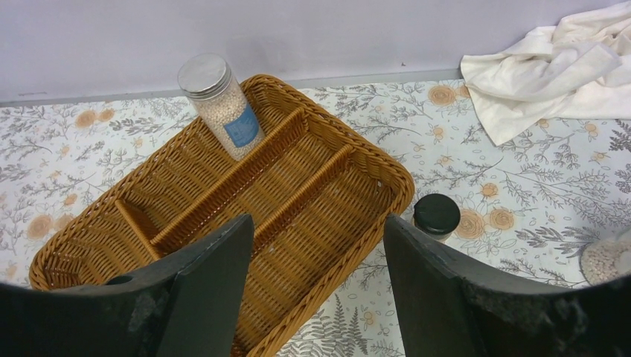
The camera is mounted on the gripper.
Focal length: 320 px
Operator: What's the distance to pixel (431, 294) from the camera position (cm)? Format: JSON
Robot: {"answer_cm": 8.5}
Operator: Let me know whether pixel (383, 183) is farther from the camera than 30cm. Format: JSON
Robot: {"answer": true}
Operator: Along the viewing direction, how far away is pixel (324, 61) (cm)? Format: JSON
Robot: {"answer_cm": 52.2}
Operator: Guess how far pixel (289, 59) is from the lens. Use cm. Format: JSON
Robot: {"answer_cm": 52.0}
Operator: Guess how far pixel (513, 134) is from the lens. Use cm. Format: JSON
Robot: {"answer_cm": 41.8}
